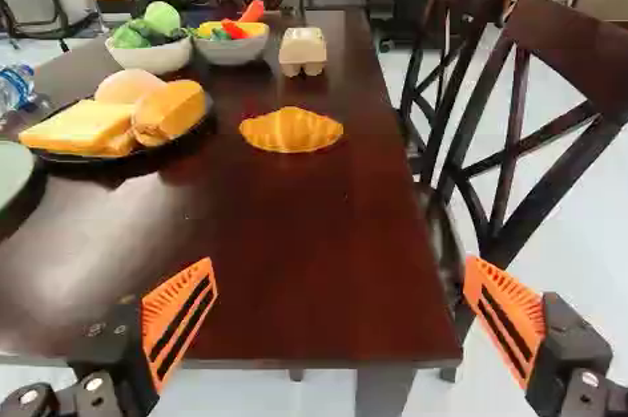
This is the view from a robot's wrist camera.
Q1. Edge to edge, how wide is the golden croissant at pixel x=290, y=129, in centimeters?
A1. Around 6.3 cm across.

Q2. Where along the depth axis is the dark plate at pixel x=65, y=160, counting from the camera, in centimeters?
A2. Roughly 40.6 cm.

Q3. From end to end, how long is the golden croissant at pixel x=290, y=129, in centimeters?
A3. I'd guess 14.5 cm.

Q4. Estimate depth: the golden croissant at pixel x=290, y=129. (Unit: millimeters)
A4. It's 428 mm away.

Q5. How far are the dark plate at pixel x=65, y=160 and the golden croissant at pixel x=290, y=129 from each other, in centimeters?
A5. I'd say 29.0 cm.

